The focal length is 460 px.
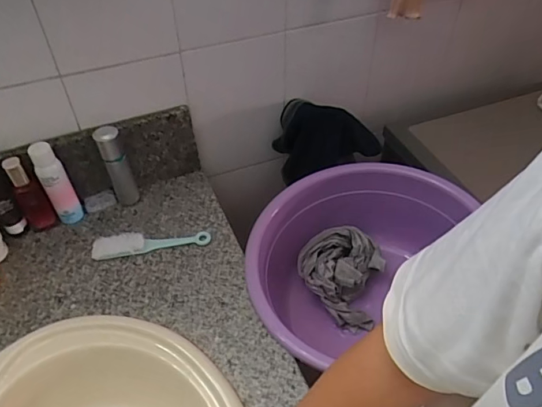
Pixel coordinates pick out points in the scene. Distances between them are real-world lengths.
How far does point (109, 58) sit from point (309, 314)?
0.579m

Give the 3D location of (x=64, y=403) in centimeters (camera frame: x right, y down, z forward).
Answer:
(-30.8, 29.8, 67.7)

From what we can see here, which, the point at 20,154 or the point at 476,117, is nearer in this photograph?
the point at 20,154

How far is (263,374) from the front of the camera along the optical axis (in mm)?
656

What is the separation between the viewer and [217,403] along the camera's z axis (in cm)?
62.9

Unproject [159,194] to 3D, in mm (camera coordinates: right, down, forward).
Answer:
(-225, -18, 915)

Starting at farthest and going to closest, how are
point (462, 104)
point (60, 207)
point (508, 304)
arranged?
point (462, 104) → point (60, 207) → point (508, 304)

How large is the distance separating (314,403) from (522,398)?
221 millimetres

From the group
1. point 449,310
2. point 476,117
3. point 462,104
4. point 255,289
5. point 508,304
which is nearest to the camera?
point 508,304

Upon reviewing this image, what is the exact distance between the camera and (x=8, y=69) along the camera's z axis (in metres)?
0.711

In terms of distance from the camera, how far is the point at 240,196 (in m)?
1.094

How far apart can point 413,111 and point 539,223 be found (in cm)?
96.3

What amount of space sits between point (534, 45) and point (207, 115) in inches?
32.46

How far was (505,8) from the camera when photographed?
39.41 inches

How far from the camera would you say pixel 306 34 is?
860 millimetres

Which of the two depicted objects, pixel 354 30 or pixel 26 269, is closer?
pixel 26 269

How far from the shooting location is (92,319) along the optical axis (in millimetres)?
709

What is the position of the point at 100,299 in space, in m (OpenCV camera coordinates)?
(-0.282, 0.159, 0.751)

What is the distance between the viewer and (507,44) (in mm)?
1086

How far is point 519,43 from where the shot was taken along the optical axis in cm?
109.9

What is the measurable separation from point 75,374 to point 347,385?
458 millimetres

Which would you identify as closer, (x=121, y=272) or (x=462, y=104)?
(x=121, y=272)

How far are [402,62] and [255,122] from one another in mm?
367
